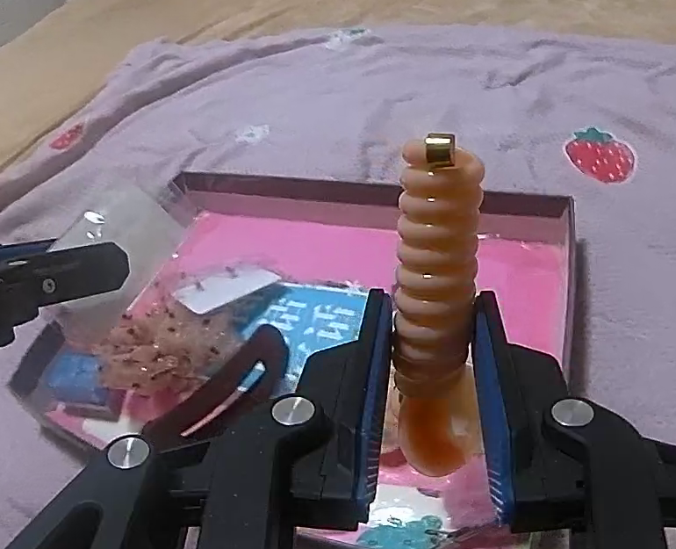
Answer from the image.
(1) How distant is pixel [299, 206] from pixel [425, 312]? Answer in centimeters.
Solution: 28.8
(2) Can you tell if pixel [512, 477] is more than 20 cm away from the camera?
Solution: no
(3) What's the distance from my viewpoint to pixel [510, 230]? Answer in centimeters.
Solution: 33.7
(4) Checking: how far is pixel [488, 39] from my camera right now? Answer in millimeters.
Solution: 551
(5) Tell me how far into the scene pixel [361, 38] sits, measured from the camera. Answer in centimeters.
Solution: 59.9
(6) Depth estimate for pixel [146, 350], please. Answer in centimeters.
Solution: 29.9
